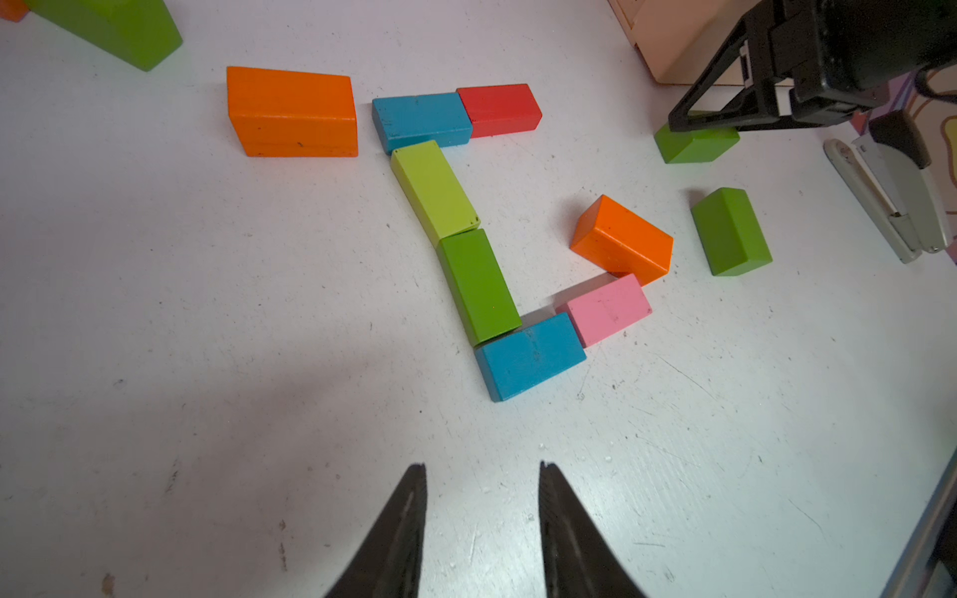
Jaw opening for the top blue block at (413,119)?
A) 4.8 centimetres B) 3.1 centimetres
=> B
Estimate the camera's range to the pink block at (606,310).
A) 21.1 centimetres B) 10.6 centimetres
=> A
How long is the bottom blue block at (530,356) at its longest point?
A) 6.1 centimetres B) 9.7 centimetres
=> A
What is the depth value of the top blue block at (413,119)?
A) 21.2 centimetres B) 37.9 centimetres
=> A
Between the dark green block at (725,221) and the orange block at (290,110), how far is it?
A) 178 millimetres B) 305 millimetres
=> B
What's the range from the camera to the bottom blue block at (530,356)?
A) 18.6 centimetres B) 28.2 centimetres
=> A
